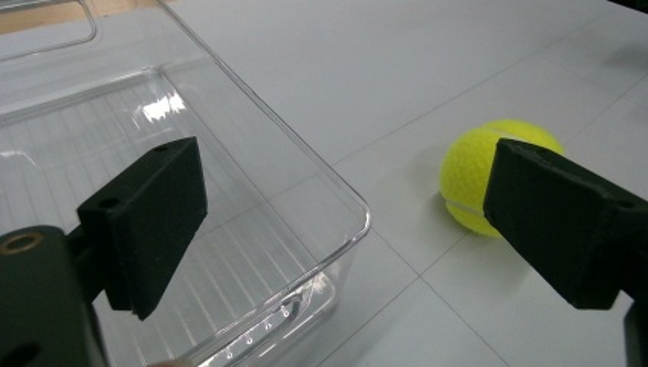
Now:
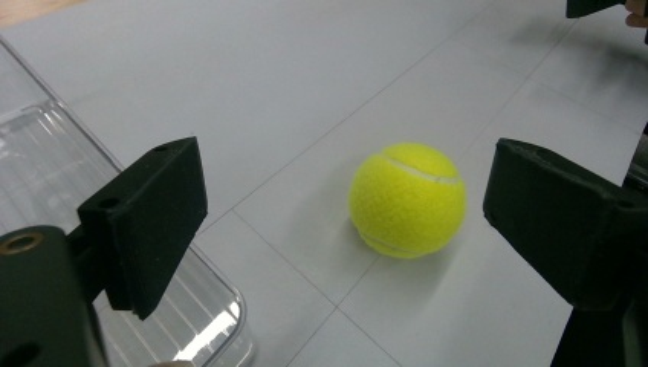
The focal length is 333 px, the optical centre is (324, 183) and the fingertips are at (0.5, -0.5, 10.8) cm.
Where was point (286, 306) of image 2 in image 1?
[369, 266]
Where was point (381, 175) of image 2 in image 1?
[484, 141]
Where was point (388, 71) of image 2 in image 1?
[473, 75]
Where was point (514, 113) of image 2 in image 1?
[607, 127]
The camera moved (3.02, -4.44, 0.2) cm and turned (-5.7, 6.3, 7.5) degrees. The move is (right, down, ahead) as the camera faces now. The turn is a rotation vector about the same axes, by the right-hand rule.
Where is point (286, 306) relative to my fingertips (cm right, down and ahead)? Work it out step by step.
Same point in image 1: (369, 266)
Lens distortion: small
With the camera's turn undone = (369, 266) rotated by (5.7, -6.3, -7.5) degrees = (340, 227)
Shift in y = 227 - 306 = -79 px
Pixels from centre = 227 - 183 = 44 px
Depth = (focal length × move down - pixels from centre × move ahead) / shift = (333 × (-4.44) - 44 × 0.2) / (-79) = (-1478.52 - 8.8) / (-79) = -1487.32 / (-79) = 18.8 cm
Right of the camera = (x - centre x) × depth / focal length = (286 - 324) × 18.8 / 333 = -2.1 cm
Down from the camera = (y - centre y) × depth / focal length = (306 - 183) × 18.8 / 333 = 6.9 cm
From the fingertips = (right, down, depth) - fingertips = (-2.1, 6.9, 18.8) - (0.5, -0.5, 10.8) = (-2.6, 7.4, 8.0) cm
Would the fingertips close on that exact spot? no
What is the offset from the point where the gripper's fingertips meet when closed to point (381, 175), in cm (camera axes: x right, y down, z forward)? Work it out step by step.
Same point in image 1: (484, 141)
Lens distortion: small
With the camera's turn undone = (484, 141) rotated by (5.7, -6.3, -7.5) degrees = (435, 92)
Shift in y = 92 - 175 = -83 px
Pixels from centre = 92 - 183 = -91 px
Depth = (focal length × move down - pixels from centre × move ahead) / shift = (333 × (-4.44) - (-91) × 0.2) / (-83) = (-1478.52 - (-18.2)) / (-83) = -1460.32 / (-83) = 17.6 cm
Right of the camera = (x - centre x) × depth / focal length = (381 - 324) × 17.6 / 333 = 3.0 cm
Down from the camera = (y - centre y) × depth / focal length = (175 - 183) × 17.6 / 333 = -0.4 cm
From the fingertips = (right, down, depth) - fingertips = (3.0, -0.4, 17.6) - (0.5, -0.5, 10.8) = (2.5, 0.1, 6.8) cm
Would the fingertips close on that exact spot? no
